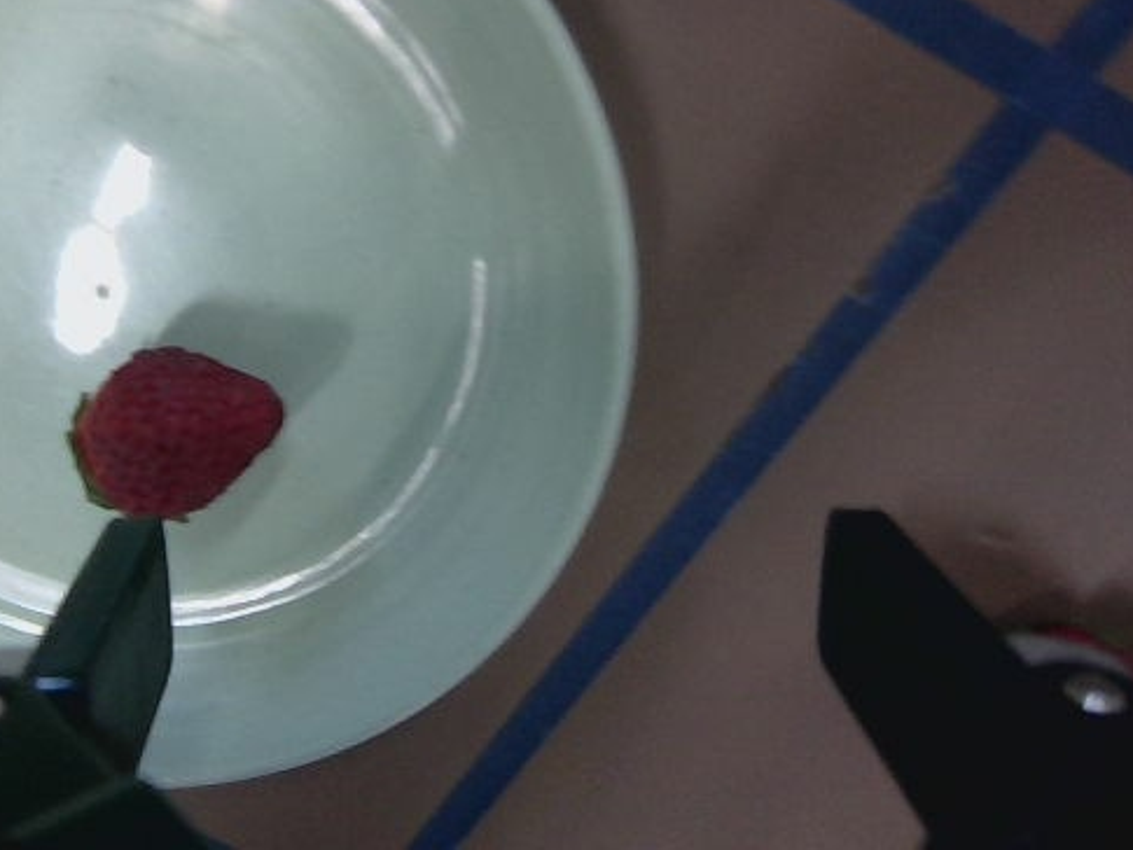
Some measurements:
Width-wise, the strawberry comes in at 33 mm.
